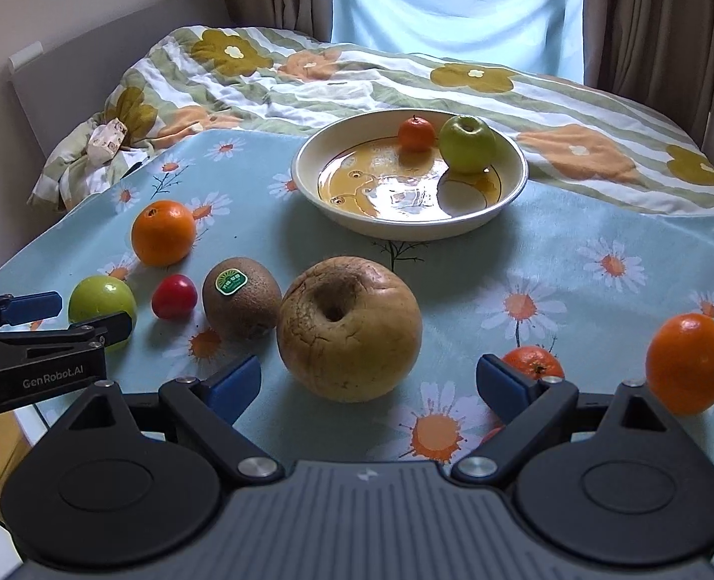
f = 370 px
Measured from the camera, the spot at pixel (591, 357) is 193 millimetres away.
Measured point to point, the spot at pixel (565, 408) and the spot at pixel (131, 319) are 230 millimetres apart.
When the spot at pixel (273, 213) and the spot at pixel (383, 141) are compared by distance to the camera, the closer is the spot at pixel (273, 213).
